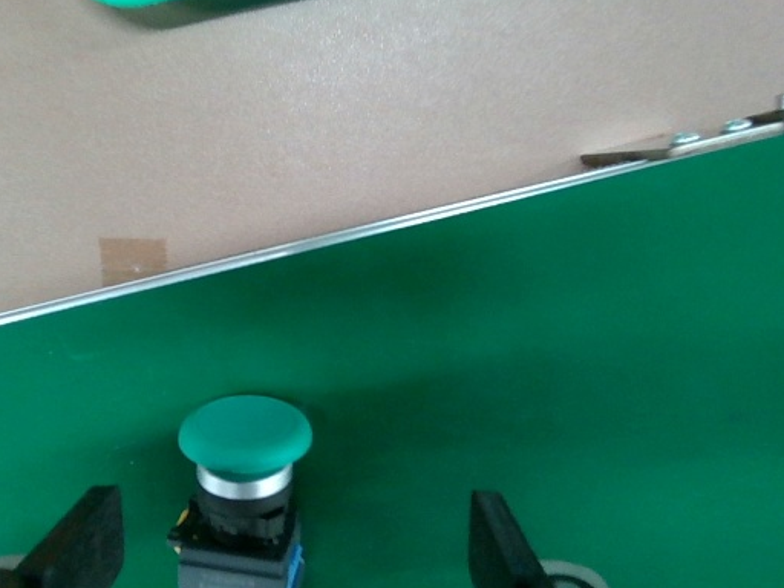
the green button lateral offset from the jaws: Left by 1.8cm.
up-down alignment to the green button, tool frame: Up by 1.5cm.
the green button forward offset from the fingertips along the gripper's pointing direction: 1.2cm.
